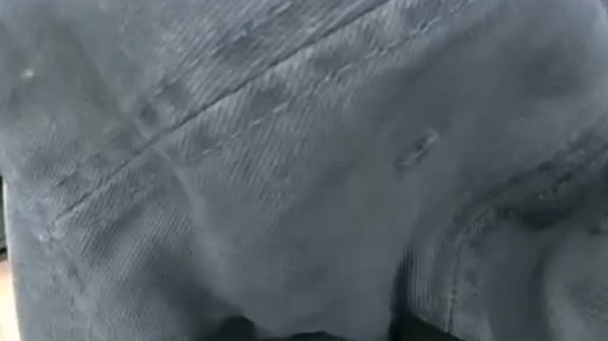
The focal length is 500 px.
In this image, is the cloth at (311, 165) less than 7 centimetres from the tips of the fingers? yep
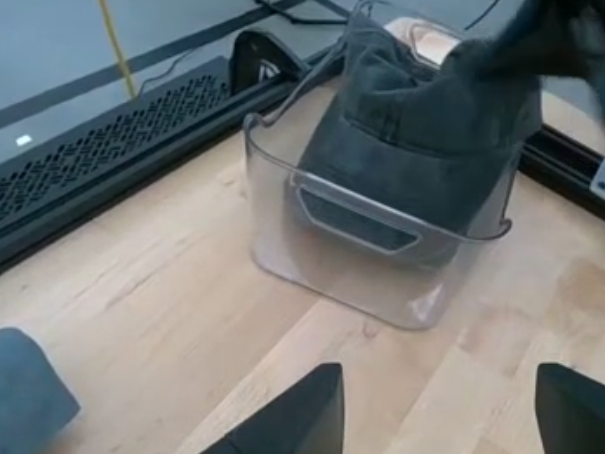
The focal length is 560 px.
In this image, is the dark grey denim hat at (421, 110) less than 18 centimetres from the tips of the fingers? nope
